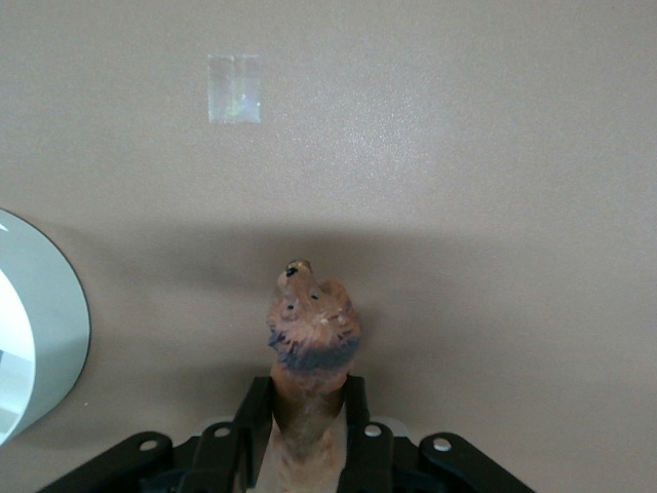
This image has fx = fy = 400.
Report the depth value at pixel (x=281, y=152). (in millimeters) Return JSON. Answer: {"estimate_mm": 182}
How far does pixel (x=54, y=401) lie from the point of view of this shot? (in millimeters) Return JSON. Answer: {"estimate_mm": 186}
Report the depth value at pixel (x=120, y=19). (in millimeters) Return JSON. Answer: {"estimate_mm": 173}
